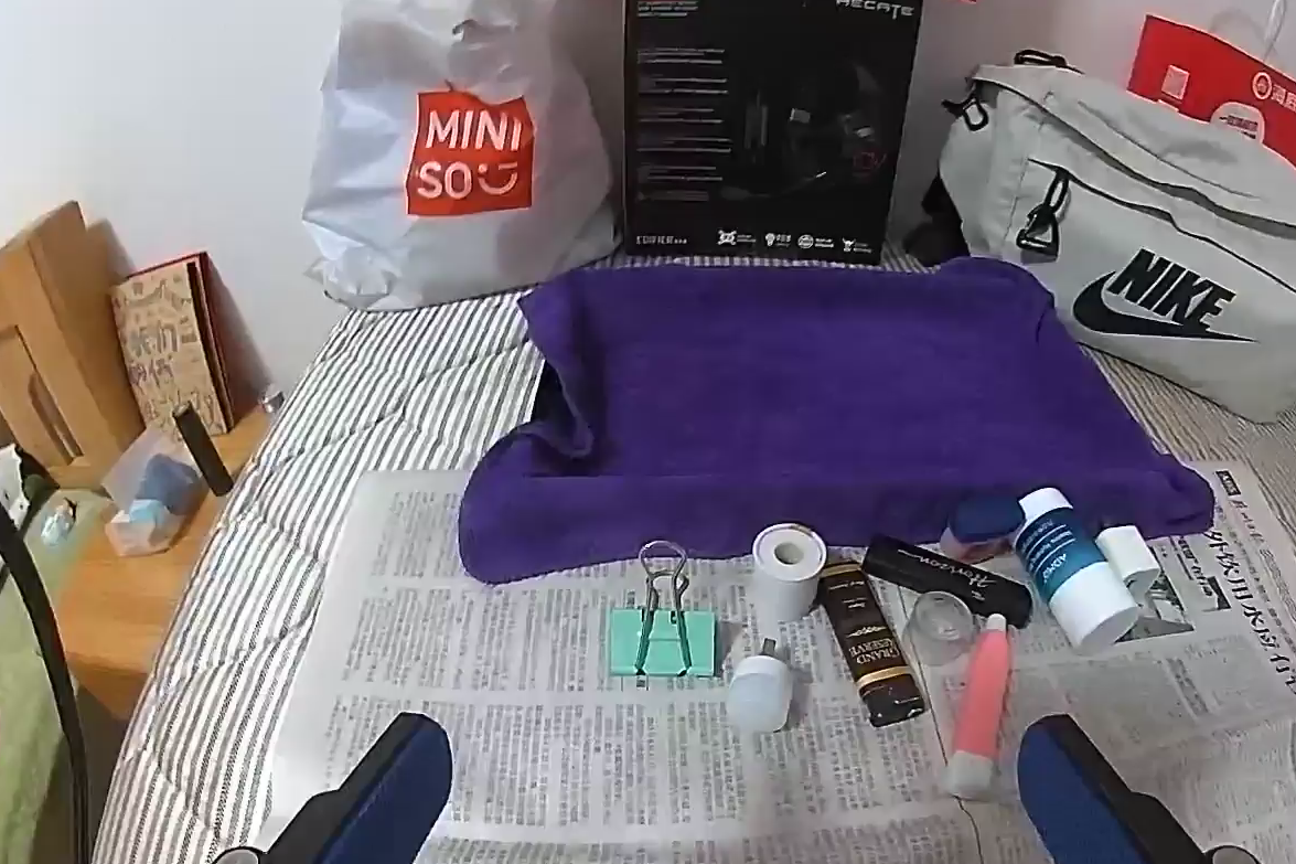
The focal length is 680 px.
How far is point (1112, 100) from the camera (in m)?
0.37
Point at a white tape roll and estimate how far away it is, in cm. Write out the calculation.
Pixel: (786, 553)
Opposite edges: (785, 622), (791, 524)
Span in the image = √((791 - 785)² + (622 - 524)²) = 98 px
True span ≈ 4.1 cm
Depth = focal length · true span / span in the image = 680 · 4.1 / 98 = 28.4 cm
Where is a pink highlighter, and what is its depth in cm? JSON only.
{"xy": [988, 673], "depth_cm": 25.7}
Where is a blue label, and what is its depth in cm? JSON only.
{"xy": [1056, 548], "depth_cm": 28.1}
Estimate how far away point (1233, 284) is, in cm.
36.7
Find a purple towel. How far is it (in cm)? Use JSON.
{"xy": [713, 404], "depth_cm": 37.5}
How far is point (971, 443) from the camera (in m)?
0.36
